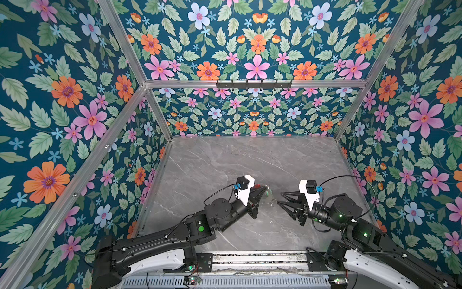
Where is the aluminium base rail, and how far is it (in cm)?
(287, 261), 76.9 cm
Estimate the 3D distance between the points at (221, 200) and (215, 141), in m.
0.765
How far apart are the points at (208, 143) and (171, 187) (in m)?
0.373
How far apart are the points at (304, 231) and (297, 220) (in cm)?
5.6
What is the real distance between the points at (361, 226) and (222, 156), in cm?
80.5
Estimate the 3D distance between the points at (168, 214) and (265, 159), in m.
0.626
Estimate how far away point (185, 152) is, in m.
1.157
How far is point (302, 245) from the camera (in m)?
0.805
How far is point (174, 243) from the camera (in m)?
0.470
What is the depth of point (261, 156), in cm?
112.8
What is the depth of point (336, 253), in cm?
65.4
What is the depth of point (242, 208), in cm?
55.5
